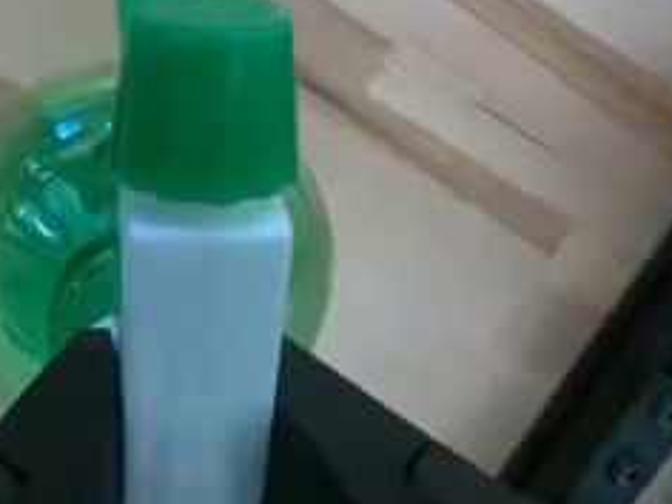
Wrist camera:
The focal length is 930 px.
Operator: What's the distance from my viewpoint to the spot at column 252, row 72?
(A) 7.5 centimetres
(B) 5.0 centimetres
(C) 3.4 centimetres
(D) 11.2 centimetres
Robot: A
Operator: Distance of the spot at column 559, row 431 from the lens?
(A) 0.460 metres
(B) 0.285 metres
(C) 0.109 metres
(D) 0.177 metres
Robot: B
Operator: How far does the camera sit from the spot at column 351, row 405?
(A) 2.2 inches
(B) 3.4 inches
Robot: B
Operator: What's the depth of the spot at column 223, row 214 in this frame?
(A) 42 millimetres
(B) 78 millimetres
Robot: B
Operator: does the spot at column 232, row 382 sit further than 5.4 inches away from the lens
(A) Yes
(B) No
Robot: B
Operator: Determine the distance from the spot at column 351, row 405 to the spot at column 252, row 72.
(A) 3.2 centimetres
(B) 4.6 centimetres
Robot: A
